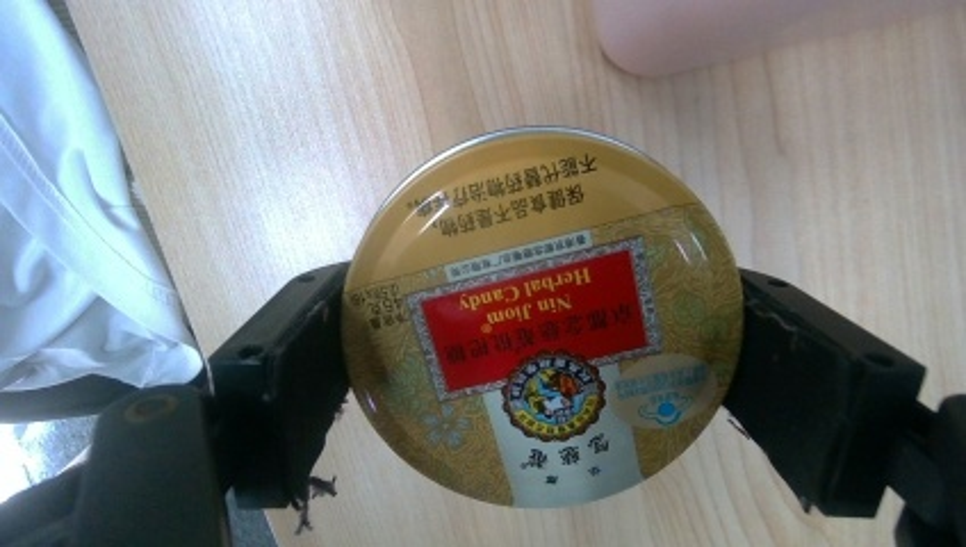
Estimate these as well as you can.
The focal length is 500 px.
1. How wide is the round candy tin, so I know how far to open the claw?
6.7 centimeters.
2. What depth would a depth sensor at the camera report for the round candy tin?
8.1 centimeters.
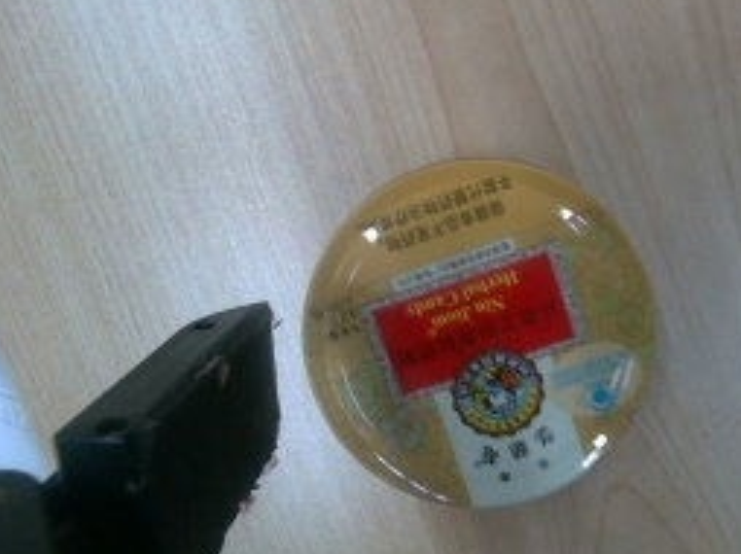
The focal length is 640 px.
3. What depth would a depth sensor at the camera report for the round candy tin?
12.6 centimeters.
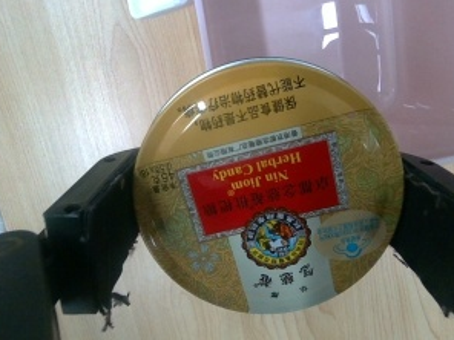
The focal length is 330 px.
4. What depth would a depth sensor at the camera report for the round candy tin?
8.1 centimeters.
